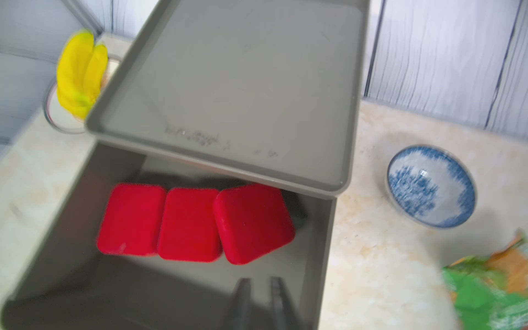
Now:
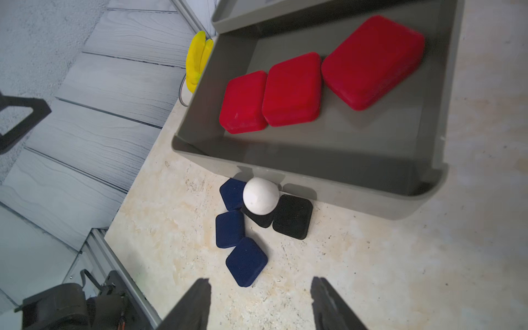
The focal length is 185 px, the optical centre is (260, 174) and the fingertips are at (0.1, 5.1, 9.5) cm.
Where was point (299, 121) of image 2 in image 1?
[197, 260]
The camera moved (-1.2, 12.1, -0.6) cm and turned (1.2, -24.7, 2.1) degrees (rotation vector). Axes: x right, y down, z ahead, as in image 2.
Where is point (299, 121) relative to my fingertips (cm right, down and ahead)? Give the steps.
Same point in image 1: (197, 260)
Lens distortion: small
Without the rotation = (197, 260) rotated by (-1.2, 24.7, -2.1) degrees = (282, 261)
Parallax in y = 261 - 121 = 140 px
Pixels from centre = 261 - 174 = 87 px
Depth = (focal length * move down - pixels from centre * move ahead) / parallax = (185 * 12.1 - 87 * (-0.6)) / 140 = (2238.5 - (-52.2)) / 140 = 2290.7 / 140 = 16.4 cm
Right of the camera ≈ 3.5 cm
Down from the camera ≈ -4.4 cm
Offset = (right, down, depth) - fingertips = (3.5, -4.4, 16.4) - (0.1, 5.1, 9.5) = (3.4, -9.5, 6.9) cm
Between the fingers? no
